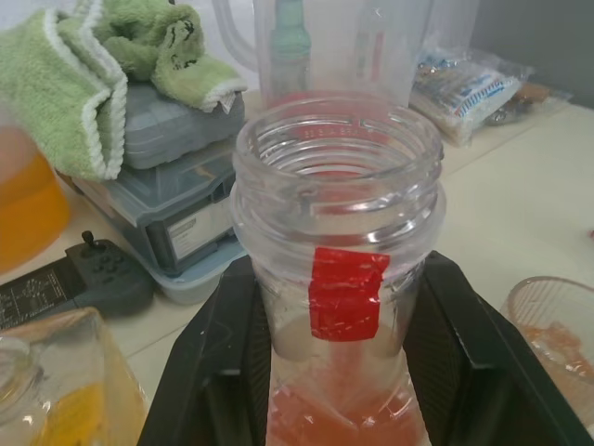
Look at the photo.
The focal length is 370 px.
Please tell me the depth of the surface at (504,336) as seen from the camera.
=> 2.4 inches.
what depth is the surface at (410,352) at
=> 3.1 inches.
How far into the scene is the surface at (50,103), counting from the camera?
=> 10.2 inches.
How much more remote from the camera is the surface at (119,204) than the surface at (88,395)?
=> 5.0 inches.
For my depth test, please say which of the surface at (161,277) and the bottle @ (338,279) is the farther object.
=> The surface at (161,277).
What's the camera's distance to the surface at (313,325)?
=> 2.6 inches.
